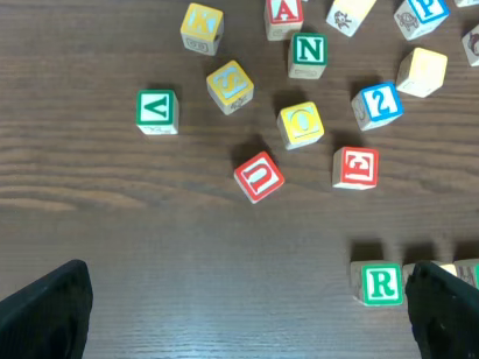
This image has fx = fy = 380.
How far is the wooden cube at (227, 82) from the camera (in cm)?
31.7
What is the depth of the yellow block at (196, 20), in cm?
32.4
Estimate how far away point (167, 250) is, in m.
0.315
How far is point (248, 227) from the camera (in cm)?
32.1
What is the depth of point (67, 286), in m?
0.086
